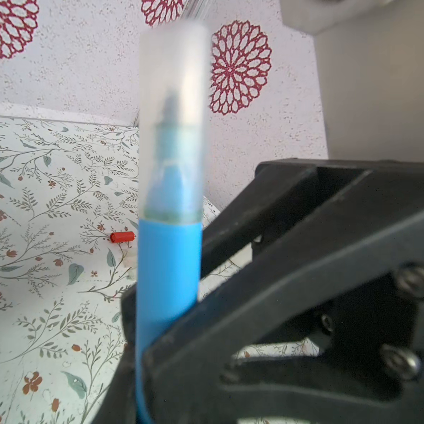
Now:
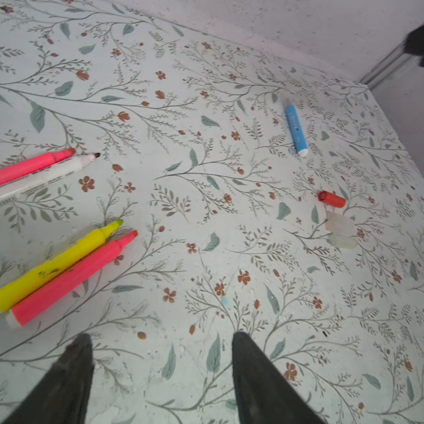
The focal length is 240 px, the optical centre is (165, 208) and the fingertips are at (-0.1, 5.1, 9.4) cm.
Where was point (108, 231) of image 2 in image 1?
out of view
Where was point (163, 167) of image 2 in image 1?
out of view
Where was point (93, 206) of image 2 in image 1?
out of view
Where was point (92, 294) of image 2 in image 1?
out of view
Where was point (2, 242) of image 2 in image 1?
out of view
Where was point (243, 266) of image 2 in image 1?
[29, 368]
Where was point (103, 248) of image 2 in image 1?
out of view
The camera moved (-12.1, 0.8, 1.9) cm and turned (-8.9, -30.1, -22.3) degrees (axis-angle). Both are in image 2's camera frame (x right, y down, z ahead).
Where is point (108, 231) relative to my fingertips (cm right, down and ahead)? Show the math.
In image 1: out of view, so can't triangulate
Estimated depth ≈ 23.0 cm
Right of the camera = (x - centre x) · depth / focal length = (108 - 165) · 23.0 / 240 = -5.5 cm
Down from the camera = (y - centre y) · depth / focal length = (231 - 208) · 23.0 / 240 = 2.2 cm
From the fingertips = (right, down, depth) - fingertips = (-5.5, 2.2, 23.0) - (-0.1, 5.1, 9.4) = (-5.4, -2.9, 13.6) cm
Between the fingers? no
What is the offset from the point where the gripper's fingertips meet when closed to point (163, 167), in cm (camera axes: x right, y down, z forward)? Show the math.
In image 1: out of view, so can't triangulate
Estimated depth ≈ 29.5 cm
Right of the camera ≈ -0.2 cm
Down from the camera ≈ -4.8 cm
From the fingertips = (right, down, depth) - fingertips = (-0.2, -4.8, 29.5) - (-0.1, 5.1, 9.4) = (-0.1, -9.9, 20.1) cm
Between the fingers? no
